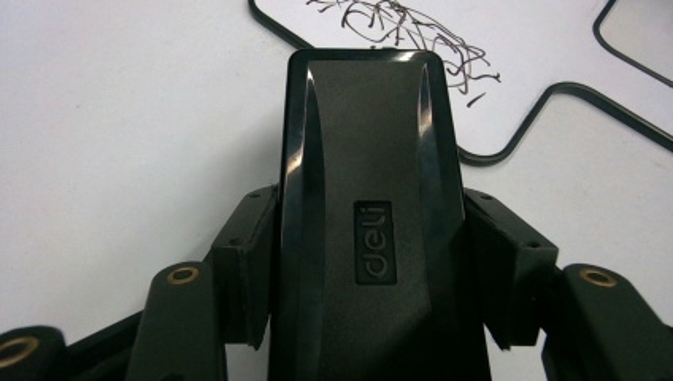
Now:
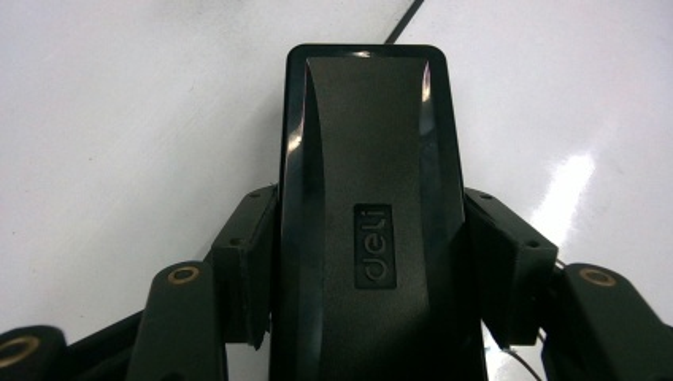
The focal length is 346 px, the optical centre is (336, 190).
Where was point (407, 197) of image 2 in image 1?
moved
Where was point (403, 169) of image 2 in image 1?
moved
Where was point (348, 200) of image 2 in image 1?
moved
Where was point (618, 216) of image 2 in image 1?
[481, 17]
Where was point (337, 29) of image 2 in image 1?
out of view
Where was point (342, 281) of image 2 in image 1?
moved
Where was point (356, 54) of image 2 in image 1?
moved
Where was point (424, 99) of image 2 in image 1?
moved
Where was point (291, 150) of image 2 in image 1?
moved
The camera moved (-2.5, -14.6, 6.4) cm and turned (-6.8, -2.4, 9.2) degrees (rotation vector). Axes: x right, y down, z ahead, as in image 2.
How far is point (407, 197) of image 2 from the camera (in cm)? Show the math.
In image 1: it moved, so can't triangulate
Depth by eye ≈ 8.2 cm
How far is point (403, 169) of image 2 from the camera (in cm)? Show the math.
In image 1: it moved, so can't triangulate
Depth by eye ≈ 8.5 cm
